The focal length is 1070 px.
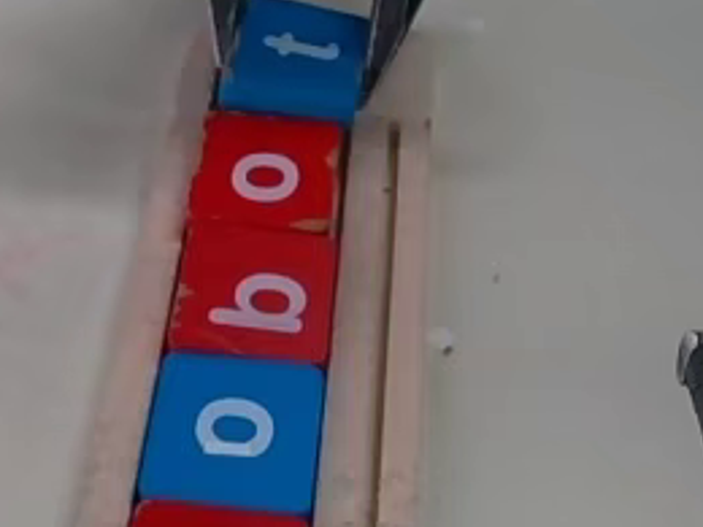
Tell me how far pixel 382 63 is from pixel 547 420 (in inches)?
3.42

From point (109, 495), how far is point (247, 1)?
0.12 m

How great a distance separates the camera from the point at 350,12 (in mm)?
264

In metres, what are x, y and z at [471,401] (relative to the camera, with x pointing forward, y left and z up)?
(0.206, -0.022, -0.026)

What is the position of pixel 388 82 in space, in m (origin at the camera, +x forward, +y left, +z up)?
(0.250, -0.008, 0.042)

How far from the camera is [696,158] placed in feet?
0.81

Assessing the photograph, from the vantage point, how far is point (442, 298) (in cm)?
22.0

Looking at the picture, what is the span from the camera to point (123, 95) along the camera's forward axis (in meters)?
0.24

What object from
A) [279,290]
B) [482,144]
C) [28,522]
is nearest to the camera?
[28,522]

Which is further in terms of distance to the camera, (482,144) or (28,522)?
(482,144)

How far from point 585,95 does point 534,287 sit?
2.25 inches

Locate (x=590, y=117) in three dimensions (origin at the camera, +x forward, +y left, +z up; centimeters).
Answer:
(25.2, -5.4, 3.3)

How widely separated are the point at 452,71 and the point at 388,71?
16mm

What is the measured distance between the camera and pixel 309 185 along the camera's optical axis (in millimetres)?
226

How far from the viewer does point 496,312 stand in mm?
219

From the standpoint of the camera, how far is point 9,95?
0.24 metres

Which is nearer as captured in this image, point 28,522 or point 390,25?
point 28,522

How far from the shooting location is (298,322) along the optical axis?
0.676ft

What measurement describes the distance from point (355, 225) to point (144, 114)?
0.06m

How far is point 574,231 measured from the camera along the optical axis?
0.764 feet

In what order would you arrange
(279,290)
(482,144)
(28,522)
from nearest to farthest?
(28,522) → (279,290) → (482,144)

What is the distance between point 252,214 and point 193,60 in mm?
49
